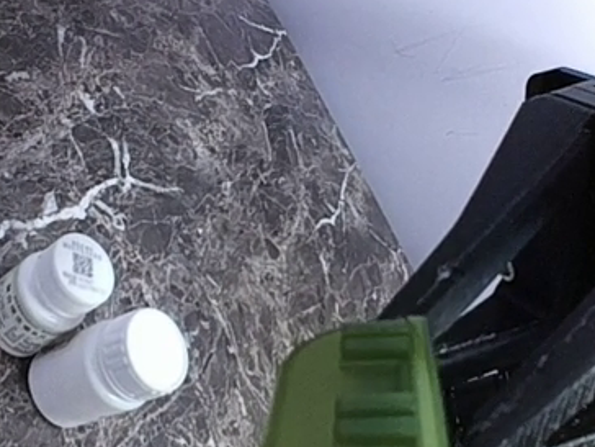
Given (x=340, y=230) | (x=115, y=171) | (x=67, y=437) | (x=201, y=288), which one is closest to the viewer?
(x=67, y=437)

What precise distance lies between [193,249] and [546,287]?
0.740 feet

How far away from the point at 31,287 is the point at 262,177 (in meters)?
0.275

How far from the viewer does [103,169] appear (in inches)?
10.93

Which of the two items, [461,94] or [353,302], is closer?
[353,302]

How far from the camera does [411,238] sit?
0.744 metres

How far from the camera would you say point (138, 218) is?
0.286 metres

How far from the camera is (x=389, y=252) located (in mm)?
629

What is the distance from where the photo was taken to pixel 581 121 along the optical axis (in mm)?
114

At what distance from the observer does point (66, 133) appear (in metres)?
0.263

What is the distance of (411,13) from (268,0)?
17.5 centimetres

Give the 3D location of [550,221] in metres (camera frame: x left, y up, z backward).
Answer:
(-0.056, 0.001, -0.116)

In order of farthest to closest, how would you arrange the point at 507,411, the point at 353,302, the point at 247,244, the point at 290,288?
the point at 353,302 → the point at 290,288 → the point at 247,244 → the point at 507,411

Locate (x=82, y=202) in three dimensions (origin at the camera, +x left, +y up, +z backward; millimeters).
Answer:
(102, 11, -254)

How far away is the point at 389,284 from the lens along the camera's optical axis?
0.586m

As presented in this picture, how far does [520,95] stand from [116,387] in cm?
61.5

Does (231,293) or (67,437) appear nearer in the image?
(67,437)

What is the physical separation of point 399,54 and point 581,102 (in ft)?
1.875

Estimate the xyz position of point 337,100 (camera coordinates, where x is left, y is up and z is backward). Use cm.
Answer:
(-4.9, 15.5, -69.8)

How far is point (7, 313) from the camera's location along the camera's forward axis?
0.571 ft

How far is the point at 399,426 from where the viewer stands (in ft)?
0.214

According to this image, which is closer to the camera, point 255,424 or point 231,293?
point 255,424

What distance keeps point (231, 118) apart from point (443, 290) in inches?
13.64
